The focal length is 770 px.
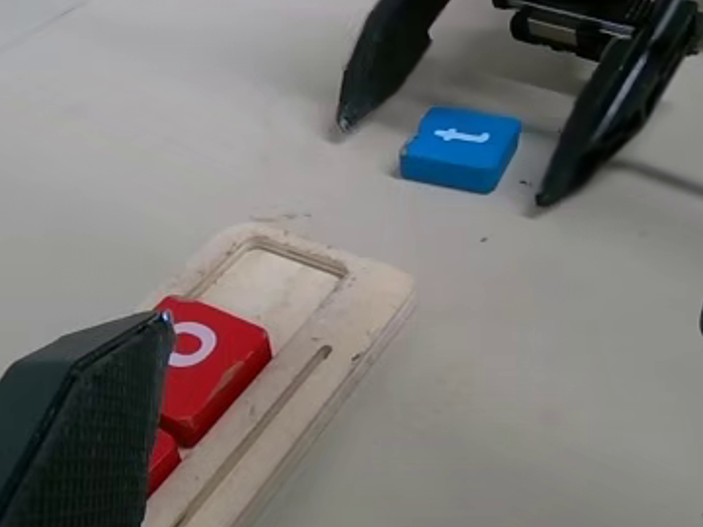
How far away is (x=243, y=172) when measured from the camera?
249 mm

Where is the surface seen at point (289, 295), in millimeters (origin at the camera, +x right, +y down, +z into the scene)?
(-16, 8, 200)

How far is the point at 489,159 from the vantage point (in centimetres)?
22.7

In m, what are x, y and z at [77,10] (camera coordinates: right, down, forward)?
(-0.124, -0.115, 0.356)

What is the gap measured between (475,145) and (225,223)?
0.257 ft

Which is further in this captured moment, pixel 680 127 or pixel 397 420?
pixel 680 127

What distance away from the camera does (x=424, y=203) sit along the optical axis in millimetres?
229

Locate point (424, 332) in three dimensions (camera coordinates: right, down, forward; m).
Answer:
(0.018, 0.017, 0.190)

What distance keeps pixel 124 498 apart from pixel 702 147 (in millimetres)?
210

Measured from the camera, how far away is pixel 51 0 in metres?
0.368

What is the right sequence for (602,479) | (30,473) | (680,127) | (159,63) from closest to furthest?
(30,473)
(602,479)
(680,127)
(159,63)

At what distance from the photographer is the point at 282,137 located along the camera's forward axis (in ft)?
0.858

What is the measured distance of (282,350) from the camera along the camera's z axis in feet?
0.591

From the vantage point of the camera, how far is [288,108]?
0.902 ft

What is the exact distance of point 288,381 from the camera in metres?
0.173

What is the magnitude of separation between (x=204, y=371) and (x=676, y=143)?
0.533 ft

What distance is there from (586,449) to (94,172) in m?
0.177

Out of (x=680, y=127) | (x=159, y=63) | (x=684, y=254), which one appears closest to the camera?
(x=684, y=254)

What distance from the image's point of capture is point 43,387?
73mm

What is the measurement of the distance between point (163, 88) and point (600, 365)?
7.67 inches

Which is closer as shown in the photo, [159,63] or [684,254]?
[684,254]

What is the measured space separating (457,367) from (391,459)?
0.030m
